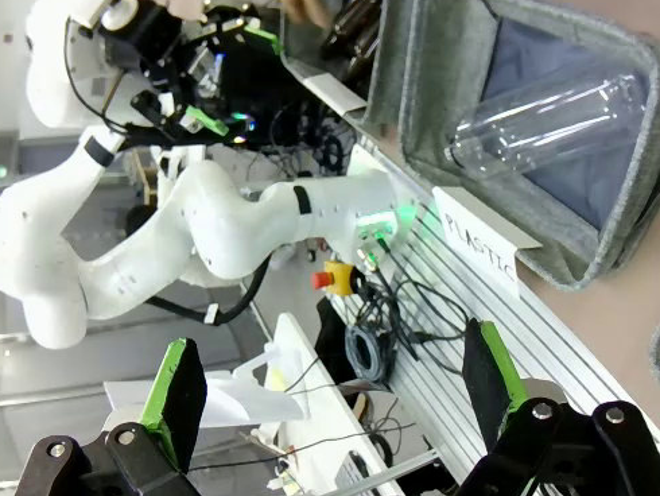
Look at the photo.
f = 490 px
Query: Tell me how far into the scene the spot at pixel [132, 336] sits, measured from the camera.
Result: Depth: 3684 mm.
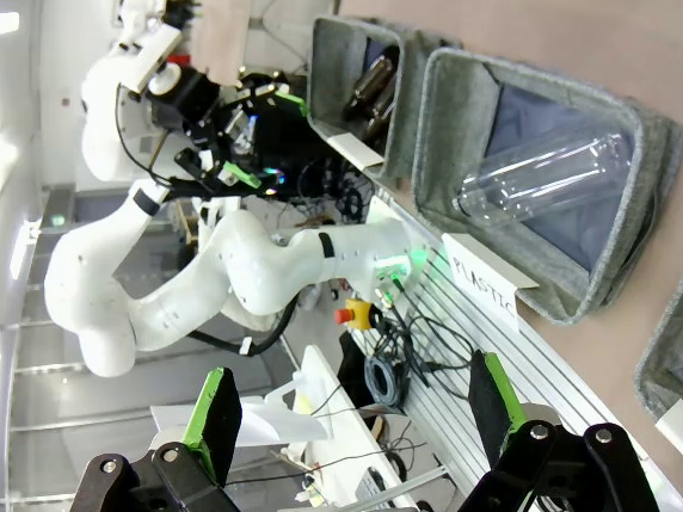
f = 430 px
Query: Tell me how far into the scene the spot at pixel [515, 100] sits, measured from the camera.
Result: Depth: 495 mm.
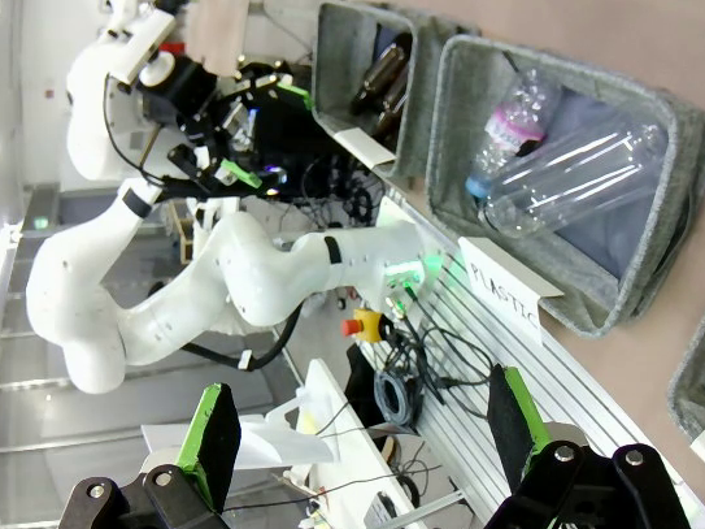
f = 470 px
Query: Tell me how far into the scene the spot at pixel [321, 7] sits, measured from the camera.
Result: Depth: 732 mm.
